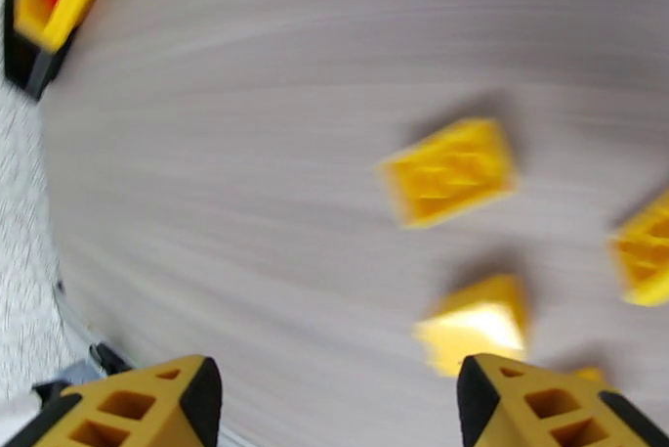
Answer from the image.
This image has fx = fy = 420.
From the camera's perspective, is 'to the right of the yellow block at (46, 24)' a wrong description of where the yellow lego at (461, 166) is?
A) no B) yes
A
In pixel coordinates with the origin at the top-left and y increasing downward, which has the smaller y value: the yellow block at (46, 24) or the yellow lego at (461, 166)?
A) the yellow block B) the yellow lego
A
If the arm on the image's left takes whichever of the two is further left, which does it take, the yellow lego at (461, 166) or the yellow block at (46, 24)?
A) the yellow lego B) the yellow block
B
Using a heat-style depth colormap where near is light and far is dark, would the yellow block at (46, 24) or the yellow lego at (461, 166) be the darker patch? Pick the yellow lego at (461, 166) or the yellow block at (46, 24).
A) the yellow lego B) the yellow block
B
